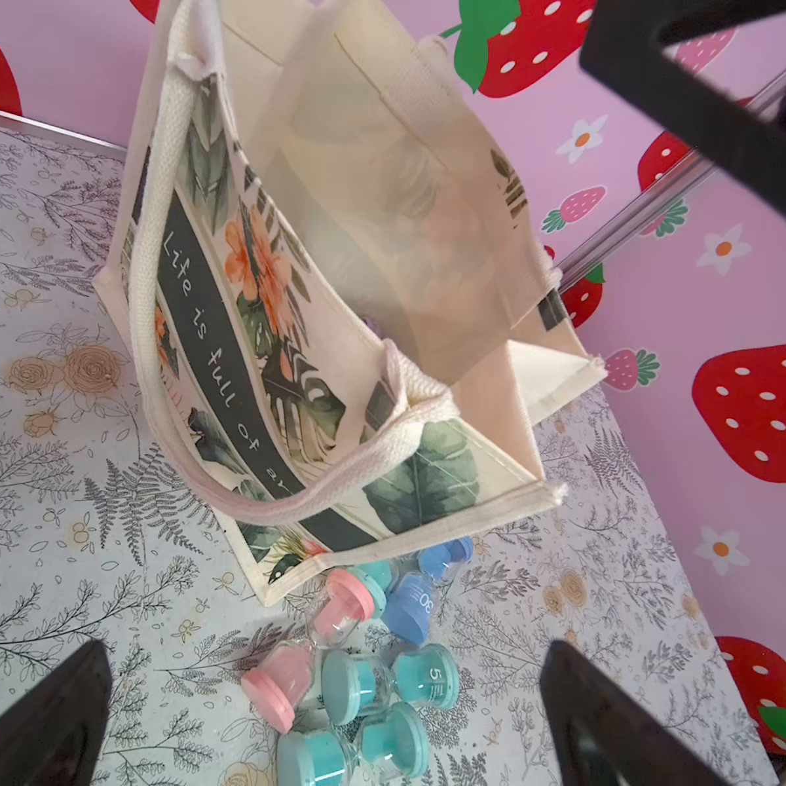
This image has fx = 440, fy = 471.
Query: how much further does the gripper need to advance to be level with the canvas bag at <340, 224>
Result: 23.5 centimeters
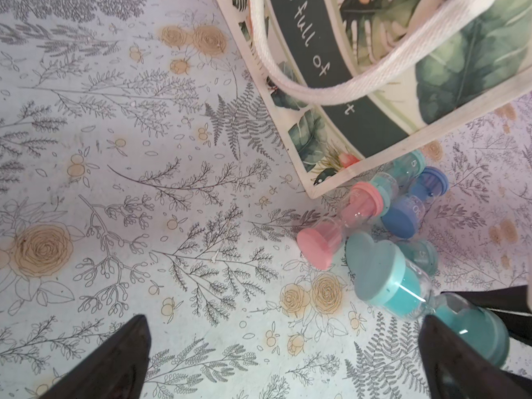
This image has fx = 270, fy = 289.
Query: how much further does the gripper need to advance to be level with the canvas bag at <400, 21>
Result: 13.8 centimeters
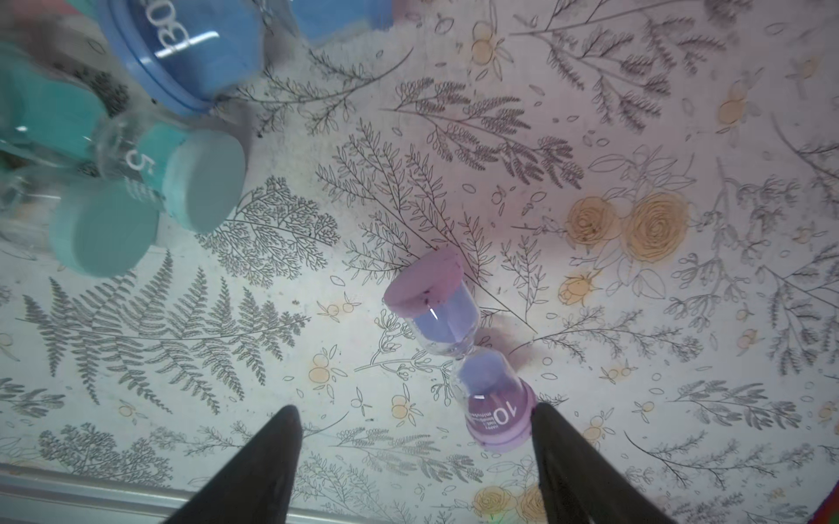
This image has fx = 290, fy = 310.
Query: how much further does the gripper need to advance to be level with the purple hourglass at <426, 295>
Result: 5.0 centimeters
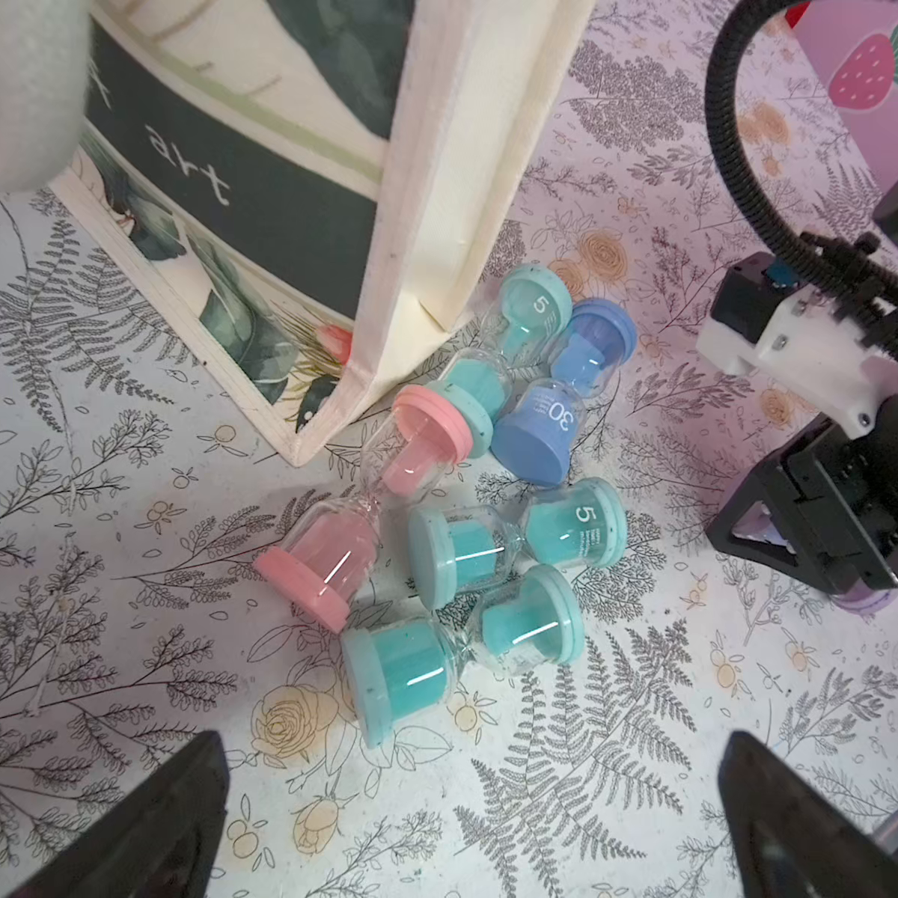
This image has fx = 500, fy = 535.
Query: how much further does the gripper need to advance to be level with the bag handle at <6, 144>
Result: 5.4 centimeters
